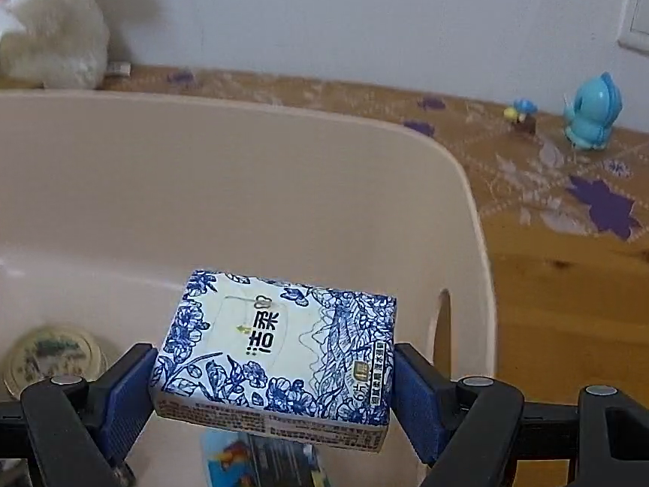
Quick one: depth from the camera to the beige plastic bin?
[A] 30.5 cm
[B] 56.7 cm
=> [A]
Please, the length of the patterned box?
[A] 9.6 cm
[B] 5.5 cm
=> [B]
